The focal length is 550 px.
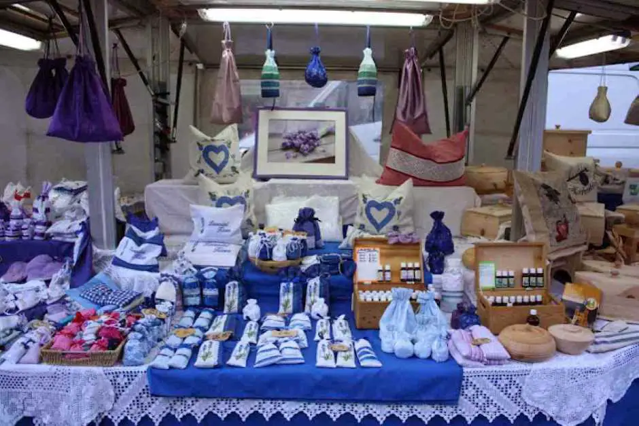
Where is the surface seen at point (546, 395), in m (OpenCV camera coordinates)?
(1.00, 0.81, 2.44)

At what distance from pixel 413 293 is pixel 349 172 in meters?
1.86

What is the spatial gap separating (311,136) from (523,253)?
81.5 inches

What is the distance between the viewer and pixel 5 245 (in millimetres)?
3527

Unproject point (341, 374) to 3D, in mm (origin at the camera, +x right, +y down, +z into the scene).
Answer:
(95, 690, 2361)

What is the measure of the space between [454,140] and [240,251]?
1871mm

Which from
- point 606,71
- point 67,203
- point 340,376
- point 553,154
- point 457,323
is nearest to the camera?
point 340,376

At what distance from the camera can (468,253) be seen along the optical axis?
331 centimetres

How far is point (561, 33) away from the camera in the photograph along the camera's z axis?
4082mm

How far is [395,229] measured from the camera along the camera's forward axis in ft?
12.2

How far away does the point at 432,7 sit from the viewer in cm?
453

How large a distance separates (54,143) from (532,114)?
5128 millimetres

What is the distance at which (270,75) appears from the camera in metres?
4.03

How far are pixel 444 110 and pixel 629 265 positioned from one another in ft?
11.2

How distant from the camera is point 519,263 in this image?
2.94m

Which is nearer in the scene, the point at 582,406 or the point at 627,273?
the point at 582,406

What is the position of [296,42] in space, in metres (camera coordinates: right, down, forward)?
(-0.26, -1.96, 6.32)

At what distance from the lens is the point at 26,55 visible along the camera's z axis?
600 centimetres

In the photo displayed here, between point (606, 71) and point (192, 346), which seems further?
point (606, 71)

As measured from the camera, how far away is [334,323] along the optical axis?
9.35 ft

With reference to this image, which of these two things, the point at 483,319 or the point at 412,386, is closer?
the point at 412,386

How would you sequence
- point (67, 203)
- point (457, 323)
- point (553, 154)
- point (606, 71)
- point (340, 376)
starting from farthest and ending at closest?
point (606, 71) > point (553, 154) > point (67, 203) > point (457, 323) > point (340, 376)

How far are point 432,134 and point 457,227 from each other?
2666 millimetres
